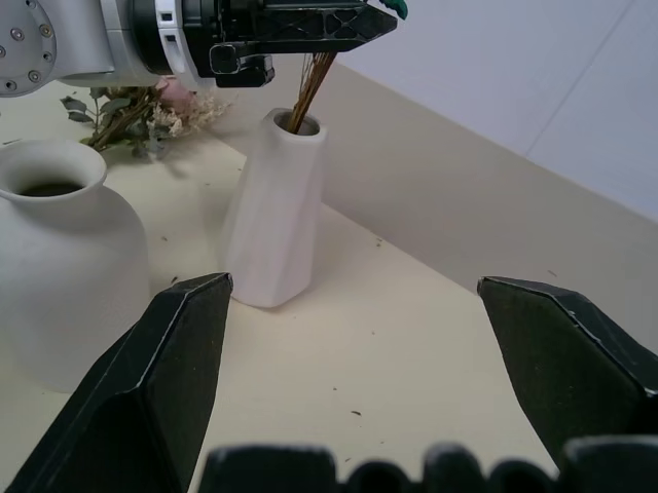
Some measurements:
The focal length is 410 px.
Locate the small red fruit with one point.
not visible
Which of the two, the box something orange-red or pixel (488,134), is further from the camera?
not in view
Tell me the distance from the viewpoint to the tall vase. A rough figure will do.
about 11 inches
